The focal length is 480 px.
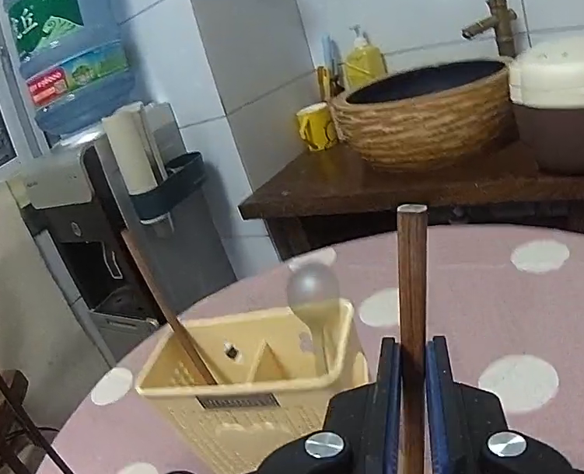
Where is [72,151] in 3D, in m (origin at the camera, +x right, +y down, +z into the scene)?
(-0.478, -0.173, 0.938)

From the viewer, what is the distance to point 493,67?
0.928m

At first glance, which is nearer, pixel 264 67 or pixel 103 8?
pixel 103 8

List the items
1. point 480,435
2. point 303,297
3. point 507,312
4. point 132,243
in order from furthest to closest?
point 507,312, point 132,243, point 303,297, point 480,435

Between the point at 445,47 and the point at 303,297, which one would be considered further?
the point at 445,47

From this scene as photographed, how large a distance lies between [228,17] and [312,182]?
0.442 m

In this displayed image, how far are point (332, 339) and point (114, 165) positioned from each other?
80.4cm

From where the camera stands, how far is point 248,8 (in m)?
1.086

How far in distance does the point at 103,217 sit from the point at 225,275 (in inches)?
16.13

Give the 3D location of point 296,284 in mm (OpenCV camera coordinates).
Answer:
(3, 31, 314)

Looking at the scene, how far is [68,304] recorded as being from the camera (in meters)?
1.222

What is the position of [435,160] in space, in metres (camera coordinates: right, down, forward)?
(0.257, -0.140, 0.834)

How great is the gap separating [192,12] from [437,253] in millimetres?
737

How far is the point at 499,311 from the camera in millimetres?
464

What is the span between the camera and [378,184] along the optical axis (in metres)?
0.890

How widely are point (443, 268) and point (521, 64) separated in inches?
13.78

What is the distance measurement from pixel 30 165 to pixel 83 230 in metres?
0.241

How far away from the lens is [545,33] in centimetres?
94.6

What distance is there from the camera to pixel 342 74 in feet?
4.052

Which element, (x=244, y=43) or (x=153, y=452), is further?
(x=244, y=43)

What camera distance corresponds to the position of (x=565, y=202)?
0.703 metres

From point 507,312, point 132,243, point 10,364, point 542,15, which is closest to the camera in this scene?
point 132,243

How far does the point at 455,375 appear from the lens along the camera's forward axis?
0.414 metres
